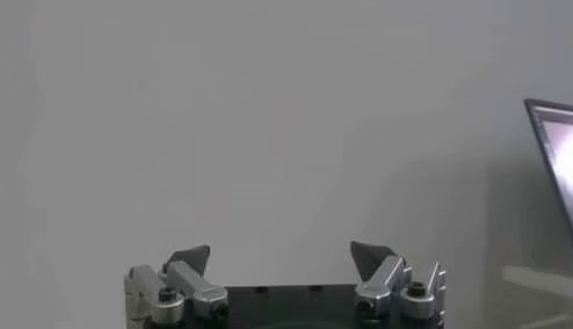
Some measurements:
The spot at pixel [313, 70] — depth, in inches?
approximately 22.6 inches
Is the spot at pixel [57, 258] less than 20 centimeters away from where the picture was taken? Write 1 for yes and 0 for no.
0
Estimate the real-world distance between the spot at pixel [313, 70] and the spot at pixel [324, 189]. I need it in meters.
approximately 0.178 meters
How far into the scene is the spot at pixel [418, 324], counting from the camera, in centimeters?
approximately 14.7 centimeters
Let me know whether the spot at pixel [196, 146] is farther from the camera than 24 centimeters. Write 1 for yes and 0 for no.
1
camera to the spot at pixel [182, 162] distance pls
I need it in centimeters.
approximately 52.9 centimeters
